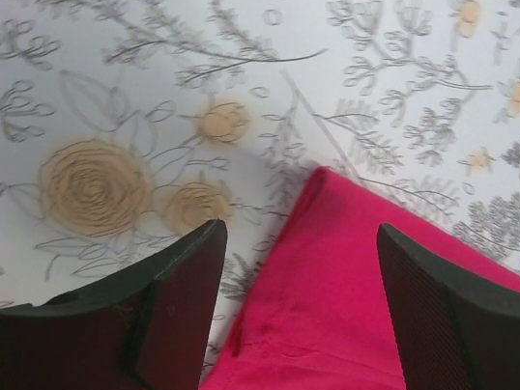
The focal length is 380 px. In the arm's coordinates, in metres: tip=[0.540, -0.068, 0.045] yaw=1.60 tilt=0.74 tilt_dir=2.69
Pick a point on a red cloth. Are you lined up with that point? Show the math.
Red cloth: at (310, 347)
Where the gripper would land, going straight down: (274, 208)
Offset right in the picture ~ 0.017 m
Offset up in the picture ~ -0.076 m
Picture right, in the arm's axes = (cos(yaw), sin(yaw)) = (cos(1.60), sin(1.60)) = (-0.029, 1.000)
Picture up, in the arm's axes = (-sin(yaw), cos(yaw)) = (-1.000, -0.029)
Move = offset right * picture right + offset up * picture up = 0.017 * (-0.029, 1.000) + (-0.076) * (-1.000, -0.029) = (0.076, 0.019) m
New position = tip + move = (0.540, -0.068) + (0.076, 0.019) = (0.616, -0.049) m
Distance to move = sqrt(0.076**2 + 0.019**2) = 0.078 m
Lined up (within 0.02 m)? 0.078 >= 0.02, so no
